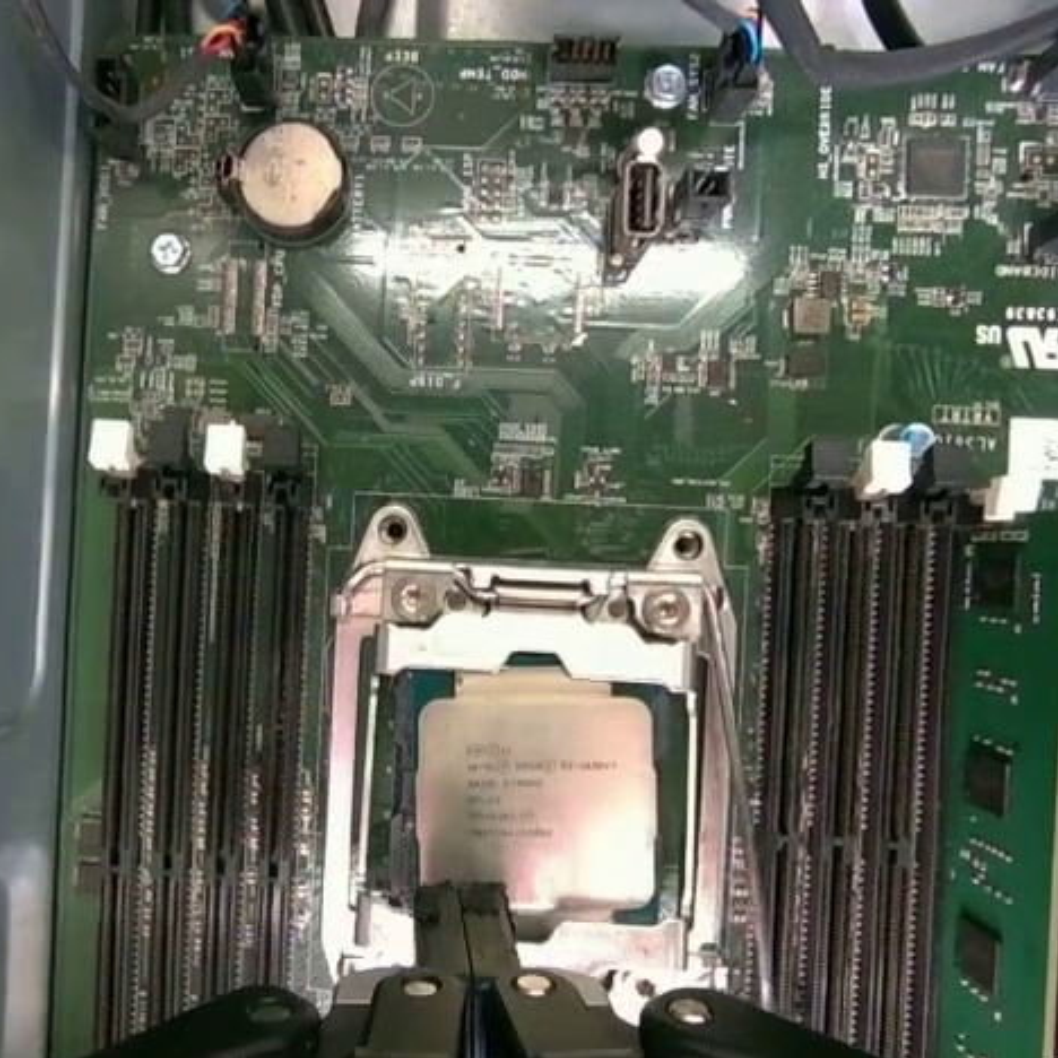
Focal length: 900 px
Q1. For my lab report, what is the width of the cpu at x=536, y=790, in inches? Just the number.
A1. 1.7

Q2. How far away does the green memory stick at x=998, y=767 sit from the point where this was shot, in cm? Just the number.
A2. 14.8

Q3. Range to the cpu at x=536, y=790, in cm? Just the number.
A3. 16.2

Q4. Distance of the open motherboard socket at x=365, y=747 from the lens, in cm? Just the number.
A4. 17.0

